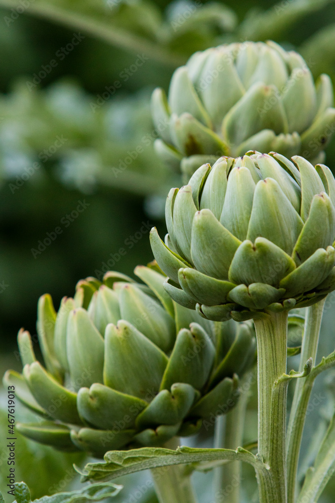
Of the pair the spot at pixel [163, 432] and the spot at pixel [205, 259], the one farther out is the spot at pixel [163, 432].
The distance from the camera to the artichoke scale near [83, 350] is 424 millimeters.
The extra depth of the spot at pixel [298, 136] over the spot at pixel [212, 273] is 103 millimeters.
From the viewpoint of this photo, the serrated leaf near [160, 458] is 376 millimeters away.
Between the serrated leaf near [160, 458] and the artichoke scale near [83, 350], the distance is 74 millimeters.
